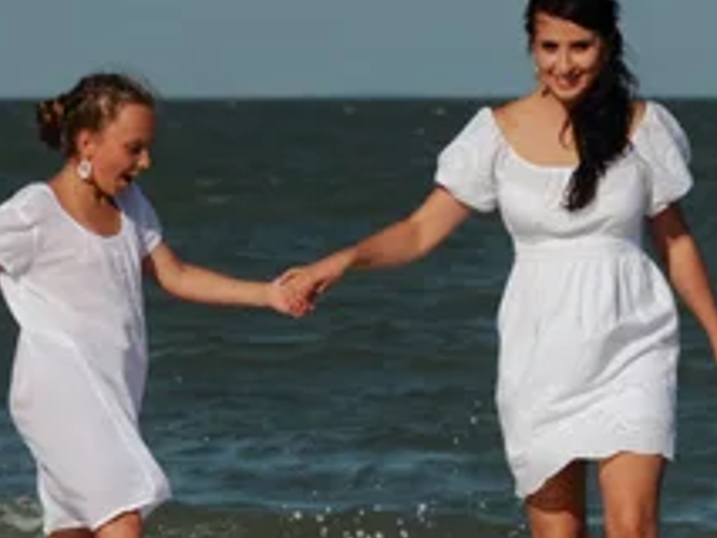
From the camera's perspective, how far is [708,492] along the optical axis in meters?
22.7

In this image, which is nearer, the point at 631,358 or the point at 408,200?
the point at 631,358

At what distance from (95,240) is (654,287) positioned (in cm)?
137

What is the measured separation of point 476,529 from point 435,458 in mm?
4061

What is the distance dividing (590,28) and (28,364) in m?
1.63

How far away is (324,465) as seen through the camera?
2453 cm

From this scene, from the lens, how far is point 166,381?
98.9 feet

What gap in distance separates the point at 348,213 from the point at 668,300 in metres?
51.7

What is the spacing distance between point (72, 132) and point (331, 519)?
8.42 meters

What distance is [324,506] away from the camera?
22295 mm

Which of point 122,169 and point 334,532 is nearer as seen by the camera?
point 122,169

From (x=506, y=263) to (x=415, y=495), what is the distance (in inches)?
988

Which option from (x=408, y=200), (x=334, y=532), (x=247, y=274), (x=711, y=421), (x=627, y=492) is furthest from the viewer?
(x=408, y=200)

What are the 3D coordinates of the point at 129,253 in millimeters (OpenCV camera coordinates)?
(-566, -37, 13208)

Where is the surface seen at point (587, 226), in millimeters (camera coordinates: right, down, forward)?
(552, -101, 12900)

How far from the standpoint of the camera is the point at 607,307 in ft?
42.2

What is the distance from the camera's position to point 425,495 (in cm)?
2287

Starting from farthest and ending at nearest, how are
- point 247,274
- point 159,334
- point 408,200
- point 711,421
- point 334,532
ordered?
1. point 408,200
2. point 247,274
3. point 159,334
4. point 711,421
5. point 334,532

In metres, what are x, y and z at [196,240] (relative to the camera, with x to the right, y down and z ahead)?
(-1.73, -0.31, 57.20)

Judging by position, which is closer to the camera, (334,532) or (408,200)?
(334,532)

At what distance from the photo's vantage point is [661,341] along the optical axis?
12988mm

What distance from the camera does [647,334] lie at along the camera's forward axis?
509 inches

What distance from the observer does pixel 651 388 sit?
12.9 meters
